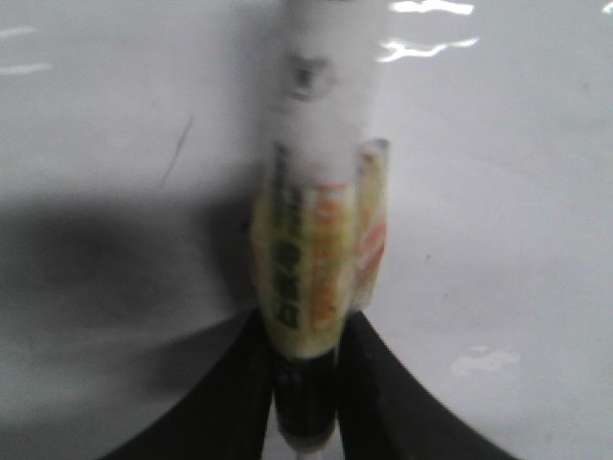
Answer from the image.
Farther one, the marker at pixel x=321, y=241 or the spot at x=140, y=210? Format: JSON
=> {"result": "spot at x=140, y=210"}
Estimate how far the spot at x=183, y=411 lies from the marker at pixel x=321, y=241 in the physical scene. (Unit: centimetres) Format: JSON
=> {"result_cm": 3}
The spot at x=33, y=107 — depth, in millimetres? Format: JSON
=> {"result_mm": 92}
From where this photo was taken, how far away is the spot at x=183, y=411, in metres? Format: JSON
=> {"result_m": 0.07}
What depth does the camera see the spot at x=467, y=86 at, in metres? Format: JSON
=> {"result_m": 0.10}
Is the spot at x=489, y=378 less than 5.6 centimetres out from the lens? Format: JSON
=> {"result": false}
